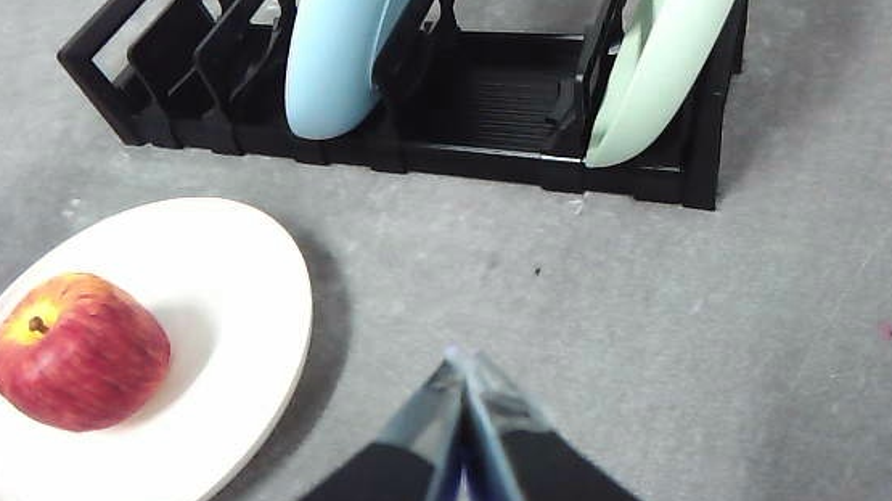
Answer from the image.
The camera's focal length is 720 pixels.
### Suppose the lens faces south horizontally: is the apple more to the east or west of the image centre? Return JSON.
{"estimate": "east"}

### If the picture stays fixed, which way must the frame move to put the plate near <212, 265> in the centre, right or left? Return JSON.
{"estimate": "left"}

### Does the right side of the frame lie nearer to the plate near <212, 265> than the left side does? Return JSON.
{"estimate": "no"}

